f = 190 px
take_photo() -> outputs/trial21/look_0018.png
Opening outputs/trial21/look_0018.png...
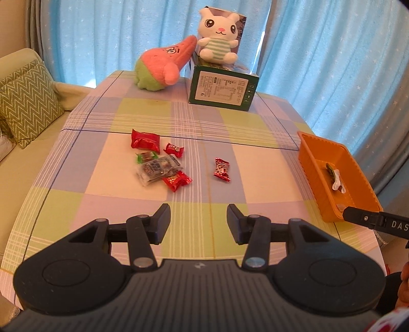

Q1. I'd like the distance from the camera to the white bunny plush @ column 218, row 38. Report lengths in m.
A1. 0.474m

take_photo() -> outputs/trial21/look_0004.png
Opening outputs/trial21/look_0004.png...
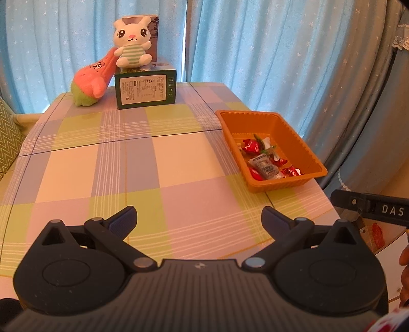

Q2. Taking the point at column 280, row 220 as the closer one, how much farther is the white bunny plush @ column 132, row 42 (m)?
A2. 0.385m

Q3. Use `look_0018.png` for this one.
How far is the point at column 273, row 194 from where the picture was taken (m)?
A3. 0.376m

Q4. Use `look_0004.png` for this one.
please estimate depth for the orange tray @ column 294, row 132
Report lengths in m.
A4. 0.485m

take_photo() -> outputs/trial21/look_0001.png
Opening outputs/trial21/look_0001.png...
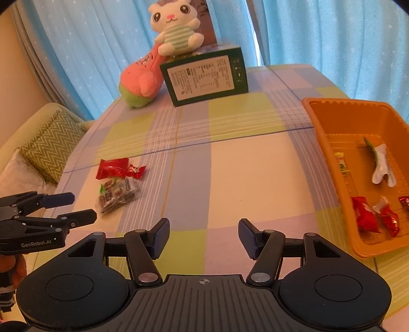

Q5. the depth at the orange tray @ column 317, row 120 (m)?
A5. 0.239m

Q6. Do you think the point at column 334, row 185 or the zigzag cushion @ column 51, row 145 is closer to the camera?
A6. the point at column 334, row 185

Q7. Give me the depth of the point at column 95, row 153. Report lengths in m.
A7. 0.452m

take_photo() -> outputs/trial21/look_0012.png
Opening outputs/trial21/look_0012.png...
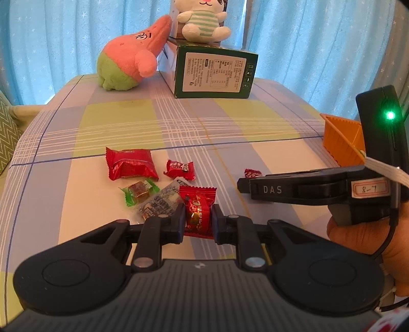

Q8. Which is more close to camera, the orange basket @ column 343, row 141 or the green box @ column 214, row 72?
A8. the orange basket

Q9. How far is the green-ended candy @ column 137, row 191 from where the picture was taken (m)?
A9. 0.205m

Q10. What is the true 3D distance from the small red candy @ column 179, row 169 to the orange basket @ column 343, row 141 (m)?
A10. 0.319m

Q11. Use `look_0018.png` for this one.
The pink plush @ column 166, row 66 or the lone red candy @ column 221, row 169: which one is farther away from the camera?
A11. the pink plush

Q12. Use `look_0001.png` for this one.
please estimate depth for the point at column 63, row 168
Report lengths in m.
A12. 0.943m

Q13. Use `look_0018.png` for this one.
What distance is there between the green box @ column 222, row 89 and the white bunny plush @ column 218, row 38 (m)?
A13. 0.161m

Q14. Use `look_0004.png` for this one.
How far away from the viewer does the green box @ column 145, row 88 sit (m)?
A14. 0.576m

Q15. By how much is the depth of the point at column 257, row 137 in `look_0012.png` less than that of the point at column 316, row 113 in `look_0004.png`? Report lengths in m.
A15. 0.689m

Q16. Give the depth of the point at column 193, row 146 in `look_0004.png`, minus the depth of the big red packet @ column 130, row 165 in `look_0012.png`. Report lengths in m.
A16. 0.271m

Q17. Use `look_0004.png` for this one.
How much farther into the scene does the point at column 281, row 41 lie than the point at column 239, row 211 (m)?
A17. 0.397m

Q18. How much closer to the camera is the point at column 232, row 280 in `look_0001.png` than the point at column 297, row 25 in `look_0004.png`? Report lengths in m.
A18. 0.630m

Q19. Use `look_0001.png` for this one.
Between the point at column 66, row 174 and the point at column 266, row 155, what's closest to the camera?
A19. the point at column 266, row 155

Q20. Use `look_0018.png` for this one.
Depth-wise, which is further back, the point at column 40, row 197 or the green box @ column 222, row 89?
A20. the green box @ column 222, row 89

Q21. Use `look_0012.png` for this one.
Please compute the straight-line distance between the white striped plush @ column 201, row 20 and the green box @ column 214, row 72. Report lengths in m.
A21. 0.132m

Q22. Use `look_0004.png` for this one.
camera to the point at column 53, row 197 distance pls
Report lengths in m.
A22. 0.318m

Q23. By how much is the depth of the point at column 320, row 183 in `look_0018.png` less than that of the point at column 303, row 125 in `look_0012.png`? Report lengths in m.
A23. 0.068m

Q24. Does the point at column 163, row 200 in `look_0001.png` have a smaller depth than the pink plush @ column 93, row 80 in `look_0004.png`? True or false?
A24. true

